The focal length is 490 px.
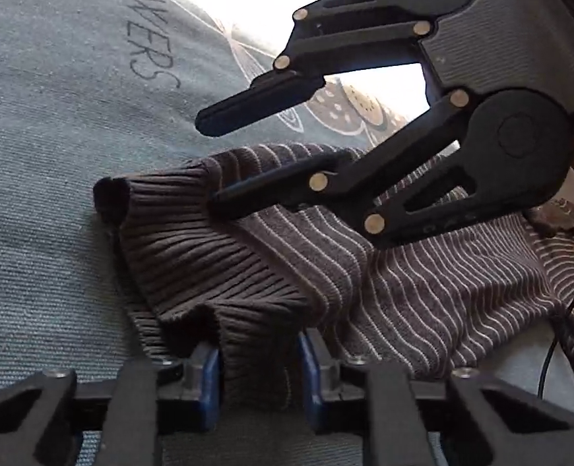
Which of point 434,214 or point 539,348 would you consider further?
point 539,348

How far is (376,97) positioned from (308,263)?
0.281 metres

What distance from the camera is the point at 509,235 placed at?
1.592 ft

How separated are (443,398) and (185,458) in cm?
9.0

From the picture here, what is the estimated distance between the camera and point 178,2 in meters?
0.289

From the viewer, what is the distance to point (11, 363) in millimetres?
124

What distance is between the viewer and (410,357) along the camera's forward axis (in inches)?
9.67

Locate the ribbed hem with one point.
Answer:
(206,266)

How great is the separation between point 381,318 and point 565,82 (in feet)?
0.478

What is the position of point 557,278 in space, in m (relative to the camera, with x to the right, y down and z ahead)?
(0.354, 0.061, 0.574)

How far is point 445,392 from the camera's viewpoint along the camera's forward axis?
97mm

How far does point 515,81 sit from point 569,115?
0.083 feet

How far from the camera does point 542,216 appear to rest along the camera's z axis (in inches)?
24.23

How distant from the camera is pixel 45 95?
181 mm

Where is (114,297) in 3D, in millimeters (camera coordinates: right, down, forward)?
(-59, 22, 160)

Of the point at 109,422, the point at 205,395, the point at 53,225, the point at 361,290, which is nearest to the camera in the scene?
the point at 109,422

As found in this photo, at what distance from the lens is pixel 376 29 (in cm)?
19.6

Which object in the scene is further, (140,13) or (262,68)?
(262,68)
